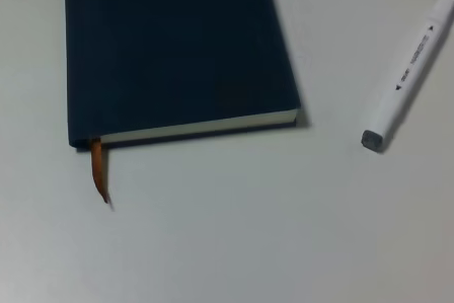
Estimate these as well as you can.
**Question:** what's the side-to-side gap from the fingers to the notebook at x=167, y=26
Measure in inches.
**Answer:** left: 0.6 inches

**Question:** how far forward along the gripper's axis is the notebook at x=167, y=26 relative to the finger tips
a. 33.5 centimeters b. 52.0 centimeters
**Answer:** a.

